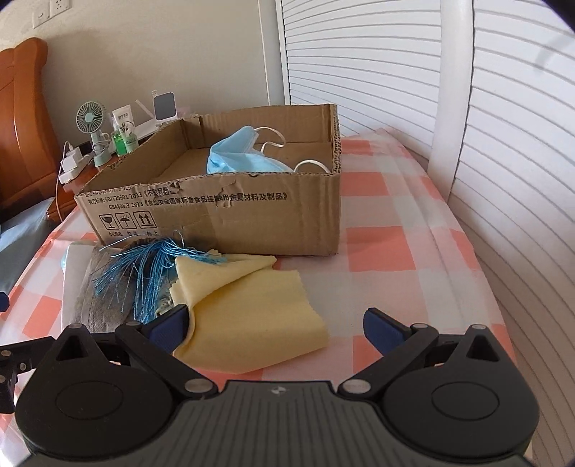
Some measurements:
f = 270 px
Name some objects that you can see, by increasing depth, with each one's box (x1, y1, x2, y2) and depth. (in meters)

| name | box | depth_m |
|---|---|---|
| cardboard box | [75, 105, 341, 255] | 0.192 |
| blue tinsel | [94, 238, 225, 324] | 0.194 |
| blue face mask | [207, 126, 294, 174] | 0.272 |
| white tube | [112, 104, 135, 127] | 0.571 |
| white power strip | [59, 153, 93, 184] | 0.622 |
| green bottle | [111, 119, 128, 156] | 0.678 |

